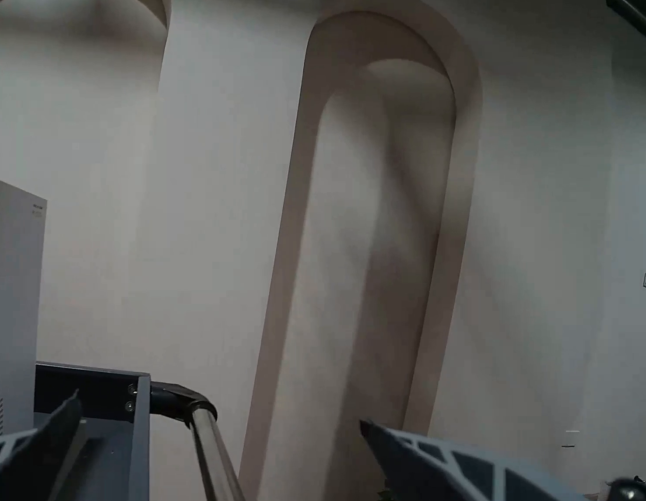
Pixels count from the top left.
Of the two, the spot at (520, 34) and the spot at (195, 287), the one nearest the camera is the spot at (195, 287).
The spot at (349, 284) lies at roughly one hundred ninety-two centimetres from the camera.
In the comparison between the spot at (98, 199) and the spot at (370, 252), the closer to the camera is the spot at (98, 199).
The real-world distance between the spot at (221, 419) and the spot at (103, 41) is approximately one hundred fifty-three centimetres.
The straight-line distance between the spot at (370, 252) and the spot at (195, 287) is eighty-three centimetres.
